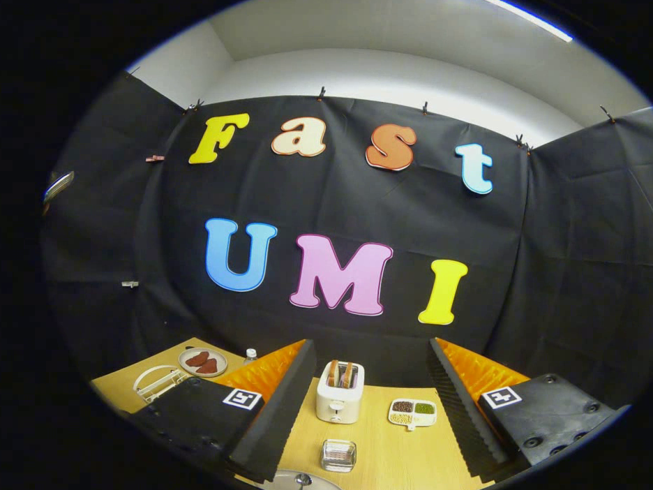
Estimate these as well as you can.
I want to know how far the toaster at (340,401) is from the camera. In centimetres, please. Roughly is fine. Approximately 43 cm.
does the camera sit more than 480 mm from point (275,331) yes
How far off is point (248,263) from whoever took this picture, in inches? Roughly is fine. Point (248,263) sits about 33 in away.
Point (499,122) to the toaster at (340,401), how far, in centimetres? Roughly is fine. 152 cm
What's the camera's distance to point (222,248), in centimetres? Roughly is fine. It's roughly 84 cm from the lens.
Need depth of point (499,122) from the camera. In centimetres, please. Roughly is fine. I'd estimate 78 cm.
